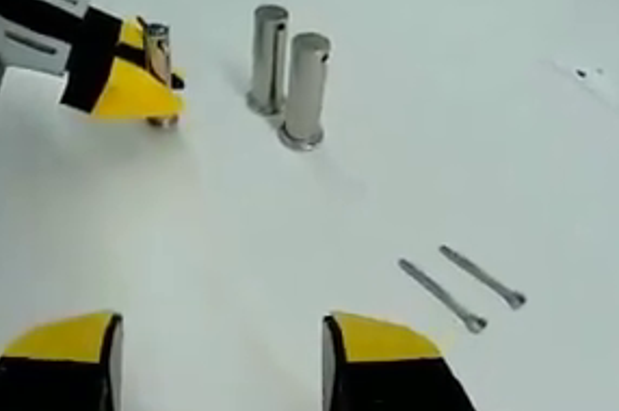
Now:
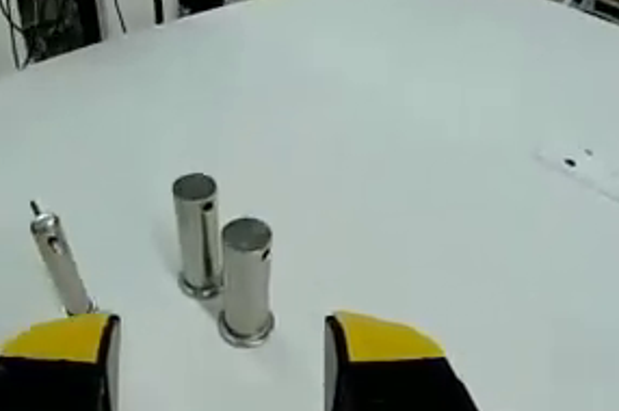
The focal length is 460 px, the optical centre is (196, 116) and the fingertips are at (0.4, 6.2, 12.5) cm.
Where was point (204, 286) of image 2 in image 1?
[268, 105]
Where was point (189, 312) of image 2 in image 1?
[254, 125]
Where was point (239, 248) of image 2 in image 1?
[304, 48]
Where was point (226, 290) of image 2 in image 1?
[287, 105]
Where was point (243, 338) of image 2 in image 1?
[299, 142]
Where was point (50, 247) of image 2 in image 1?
[154, 50]
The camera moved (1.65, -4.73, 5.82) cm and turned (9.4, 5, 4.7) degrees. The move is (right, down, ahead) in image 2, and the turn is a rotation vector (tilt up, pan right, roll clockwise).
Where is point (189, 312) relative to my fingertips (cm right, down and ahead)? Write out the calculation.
Same point in image 1: (254, 125)
Lens distortion: too large to triangulate
Depth: about 21.1 cm
Right of the camera: about -0.3 cm
Down from the camera: about 9.6 cm
From the fingertips = (right, down, depth) - fingertips = (-0.3, 9.6, 21.1) - (0.4, 6.2, 12.5) = (-0.7, 3.4, 8.6) cm
Between the fingers? no
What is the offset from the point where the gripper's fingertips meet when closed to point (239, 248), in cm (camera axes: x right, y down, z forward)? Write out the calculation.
Same point in image 1: (304, 48)
Lens distortion: small
Without the rotation = (304, 48) rotated by (-9.4, -5, -4.7) degrees = (259, 118)
Parallax in y = 118 - 248 = -130 px
Pixels from centre = 118 - 116 = 2 px
Depth = (focal length * move down - pixels from centre * move ahead) / parallax = (460 * (-4.73) - 2 * 5.82) / (-130) = (-2175.8 - 11.64) / (-130) = -2187.44 / (-130) = 16.8 cm
Right of the camera: about 1.6 cm
Down from the camera: about 5.0 cm
From the fingertips = (right, down, depth) - fingertips = (1.6, 5.0, 16.8) - (0.4, 6.2, 12.5) = (1.2, -1.2, 4.3) cm
Between the fingers? no
